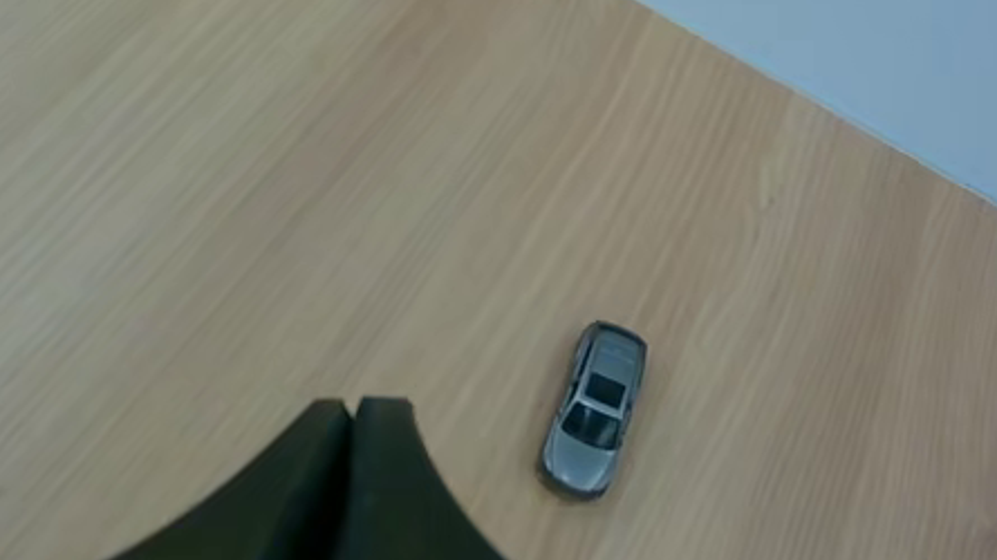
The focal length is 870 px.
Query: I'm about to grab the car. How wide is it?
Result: 25 mm
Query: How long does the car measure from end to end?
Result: 65 mm
